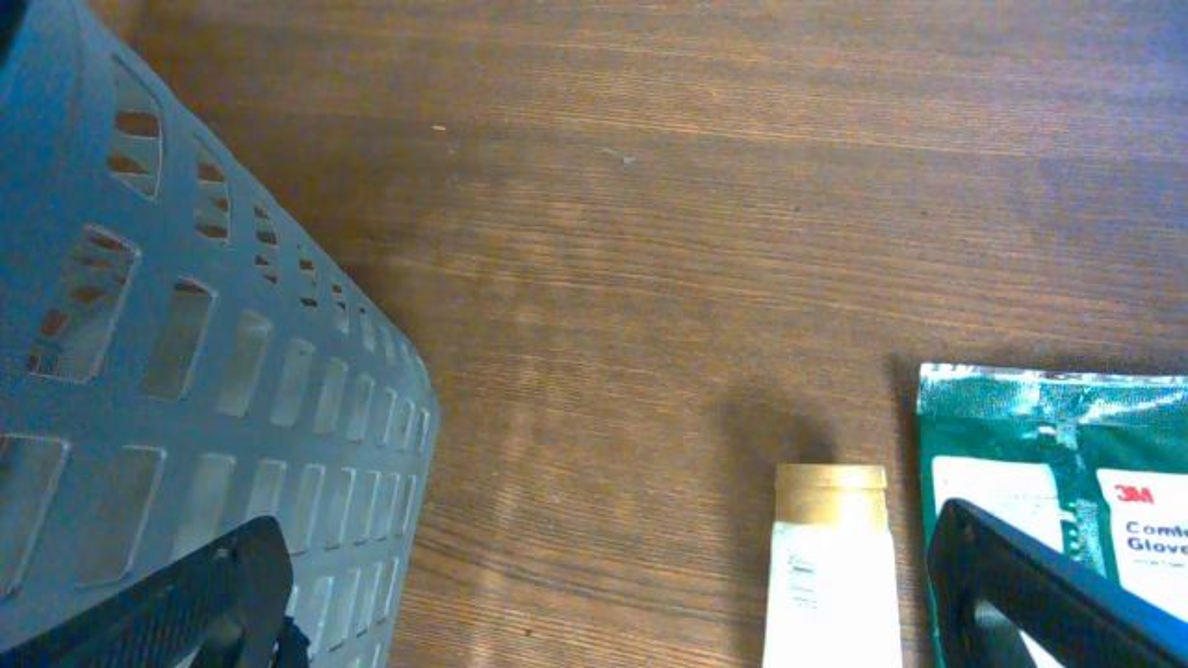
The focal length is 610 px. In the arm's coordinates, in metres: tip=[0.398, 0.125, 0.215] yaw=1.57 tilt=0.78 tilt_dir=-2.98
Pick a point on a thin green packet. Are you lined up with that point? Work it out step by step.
Thin green packet: at (1053, 446)
Spot straight below the gripper: (662, 537)
Offset right in the image: about 0.184 m
Offset up in the image: about 0.041 m
Image right, in the arm's axes = (cos(yaw), sin(yaw)) = (cos(1.57), sin(1.57)) = (0.001, 1.000)
Image up, in the arm's axes = (-sin(yaw), cos(yaw)) = (-1.000, 0.001)
Move = offset right * image right + offset up * image up = 0.184 * (0.001, 1.000) + 0.041 * (-1.000, 0.001) = (-0.041, 0.184) m
Goal = tip + move = (0.398, 0.125) + (-0.041, 0.184) = (0.357, 0.309) m
Length of the move = sqrt((-0.041)^2 + 0.184^2) = 0.189 m
Lined up (within 0.02 m)? 0.189 >= 0.02, so no
